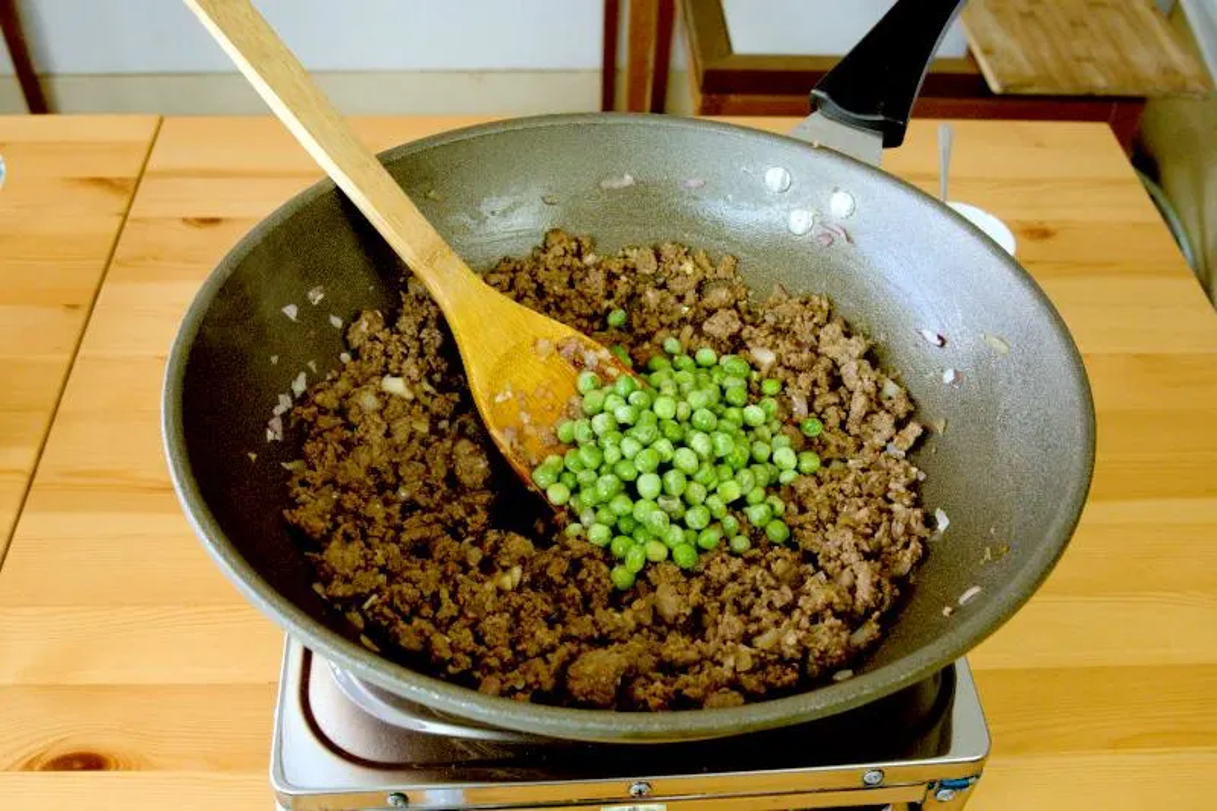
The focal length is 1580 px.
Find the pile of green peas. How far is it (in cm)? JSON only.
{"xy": [676, 460], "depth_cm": 61.2}
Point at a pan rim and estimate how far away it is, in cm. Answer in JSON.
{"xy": [610, 721], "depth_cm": 45.4}
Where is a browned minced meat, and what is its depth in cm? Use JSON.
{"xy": [551, 588], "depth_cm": 57.0}
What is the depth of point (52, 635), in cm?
60.4
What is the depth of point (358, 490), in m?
0.584
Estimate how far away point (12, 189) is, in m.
0.769
